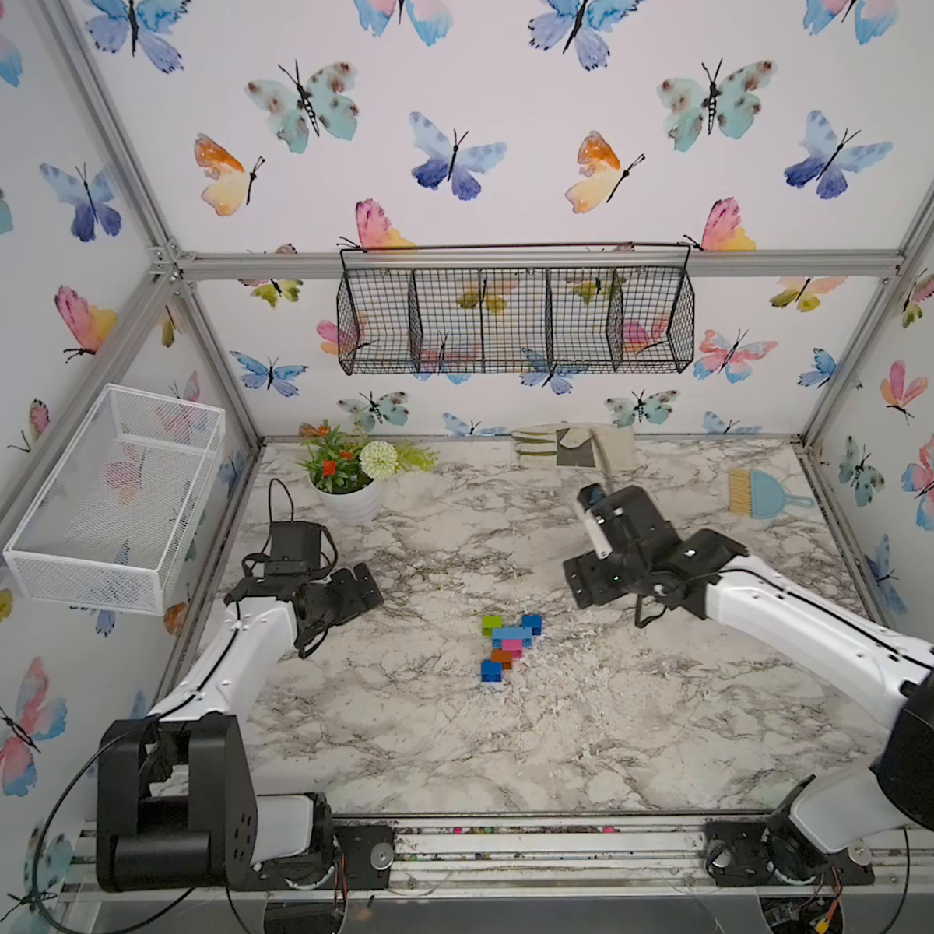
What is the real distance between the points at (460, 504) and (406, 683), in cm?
35.9
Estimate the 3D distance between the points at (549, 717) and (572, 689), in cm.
5.6
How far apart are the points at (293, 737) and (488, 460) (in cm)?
61.5
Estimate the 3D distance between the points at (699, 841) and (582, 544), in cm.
48.6
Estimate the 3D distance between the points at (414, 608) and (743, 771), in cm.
55.1
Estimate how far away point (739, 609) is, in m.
0.544
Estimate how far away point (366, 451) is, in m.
0.983
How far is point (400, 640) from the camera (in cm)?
95.8
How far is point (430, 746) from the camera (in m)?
0.848
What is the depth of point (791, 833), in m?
0.658
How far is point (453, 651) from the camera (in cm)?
93.8
